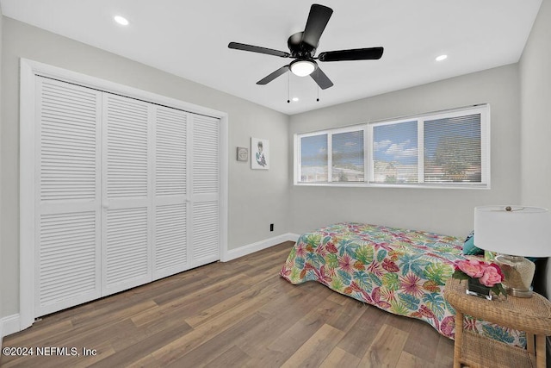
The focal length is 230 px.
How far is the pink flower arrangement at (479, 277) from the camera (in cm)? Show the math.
Endpoints: (453, 272), (502, 281)
True size ≈ 30.2 cm
Size in the image = √((502 − 453)² + (281 − 272)²) = 50 px
Depth = focal length × true size ÷ size in the image = 230 × 30.2 ÷ 50 = 138.9 cm
